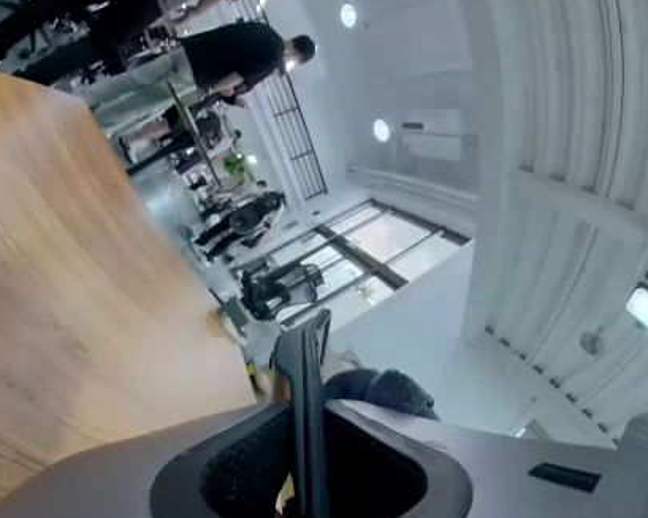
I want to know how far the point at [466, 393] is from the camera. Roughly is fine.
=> 2.16 meters.
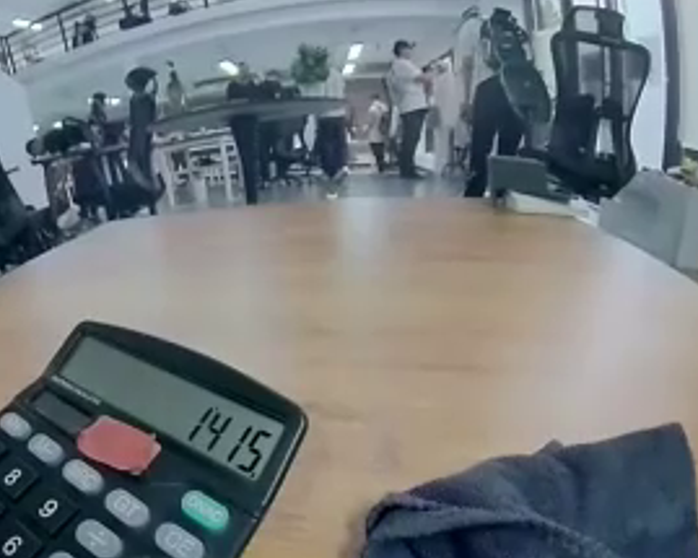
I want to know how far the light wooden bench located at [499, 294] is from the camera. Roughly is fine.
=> 0.39 meters.
